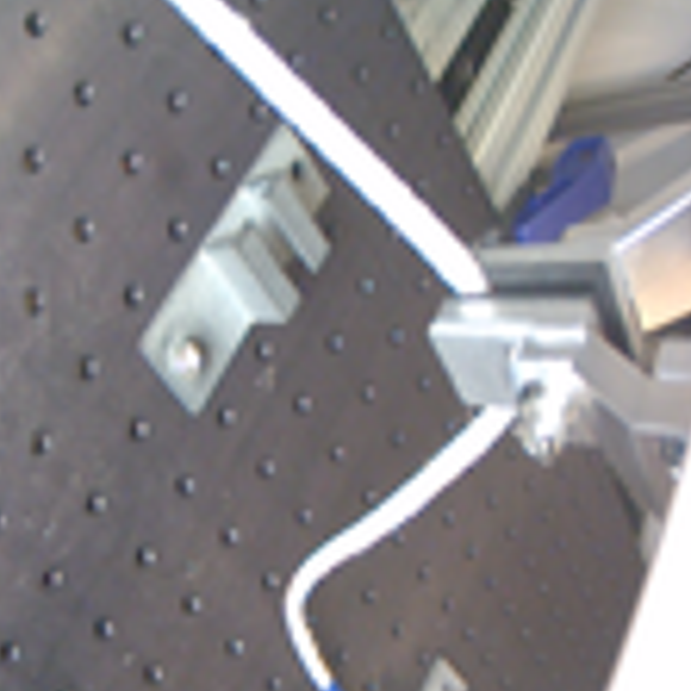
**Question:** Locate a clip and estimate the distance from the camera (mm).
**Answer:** [227, 277], 232 millimeters

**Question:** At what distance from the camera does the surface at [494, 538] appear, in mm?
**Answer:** About 345 millimeters.

